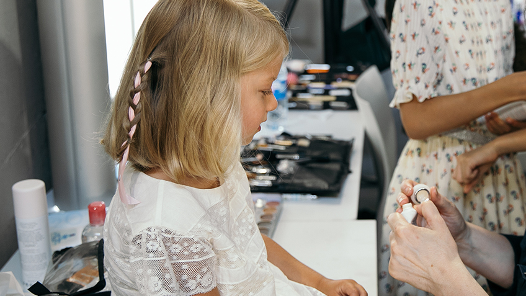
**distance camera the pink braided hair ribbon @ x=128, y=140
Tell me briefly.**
3.9 ft from the camera.

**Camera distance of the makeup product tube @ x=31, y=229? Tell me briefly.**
Somewhere near 4.6 ft.

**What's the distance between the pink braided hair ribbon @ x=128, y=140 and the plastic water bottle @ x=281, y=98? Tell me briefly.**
It comes to 3.7 ft.

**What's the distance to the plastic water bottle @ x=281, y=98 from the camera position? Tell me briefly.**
7.6 ft or so.

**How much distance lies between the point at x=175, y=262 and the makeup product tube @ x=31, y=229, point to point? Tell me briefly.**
1.1 ft or so.

